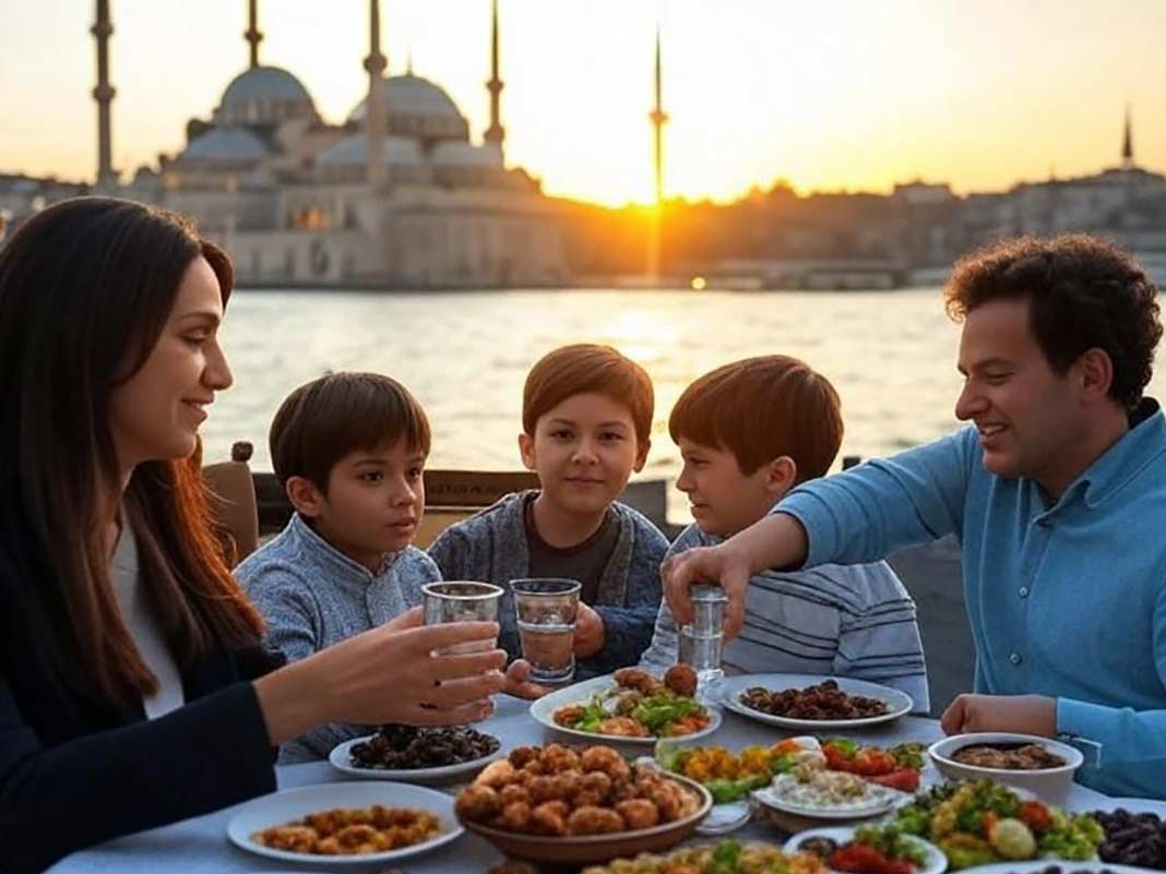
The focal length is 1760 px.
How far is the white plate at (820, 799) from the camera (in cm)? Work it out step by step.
Edge pixels: (751, 796), (907, 796)
Actual size: about 12.9 cm
Apparent size = 907 - 751 = 156 px
Depth = focal length * actual size / apparent size = 1760 * 12.9 / 156 = 145.5 cm
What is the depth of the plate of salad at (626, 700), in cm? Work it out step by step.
Edge pixels: (534, 717), (721, 708)
Actual size: about 19.2 cm
Apparent size = sqrt((721 - 534)^2 + (717 - 708)^2) = 187 px
Depth = focal length * actual size / apparent size = 1760 * 19.2 / 187 = 180.7 cm
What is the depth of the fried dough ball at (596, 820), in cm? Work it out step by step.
Edge pixels: (567, 823), (623, 819)
Actual size: about 4.2 cm
Apparent size = sqrt((623 - 567)^2 + (823 - 819)^2) = 56 px
Depth = focal length * actual size / apparent size = 1760 * 4.2 / 56 = 132.0 cm
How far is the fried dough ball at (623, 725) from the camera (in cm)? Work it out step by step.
Edge pixels: (597, 724), (645, 728)
Actual size: about 4.8 cm
Apparent size = sqrt((645 - 597)^2 + (728 - 724)^2) = 48 px
Depth = focal length * actual size / apparent size = 1760 * 4.8 / 48 = 176.0 cm
